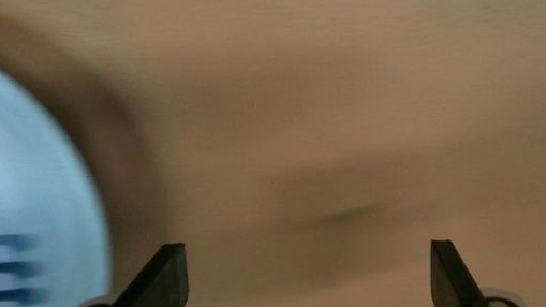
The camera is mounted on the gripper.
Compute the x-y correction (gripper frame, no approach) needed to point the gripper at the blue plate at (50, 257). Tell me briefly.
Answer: 11.6 cm left and 1.3 cm down, then it's aligned.
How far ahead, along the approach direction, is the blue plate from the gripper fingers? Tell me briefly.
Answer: The blue plate: 1.9 cm.
